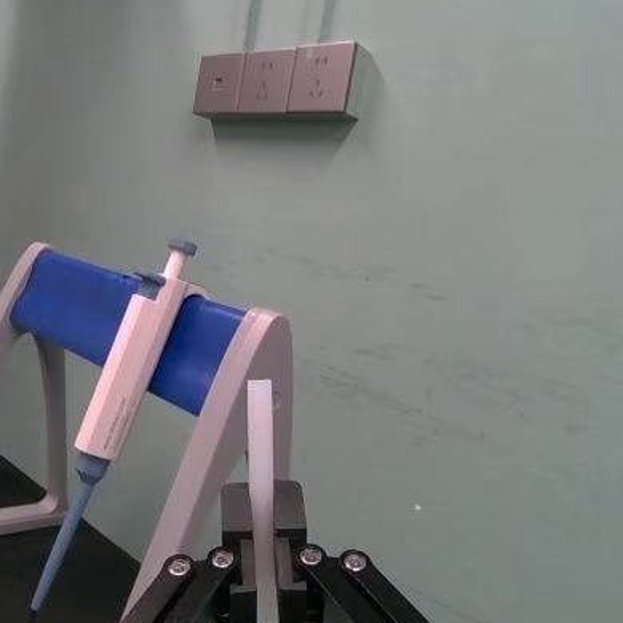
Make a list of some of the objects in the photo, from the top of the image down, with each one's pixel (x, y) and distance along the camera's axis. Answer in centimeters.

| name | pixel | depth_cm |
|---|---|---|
| gray wall socket | [320, 79] | 78.2 |
| white and blue pipette | [141, 337] | 39.1 |

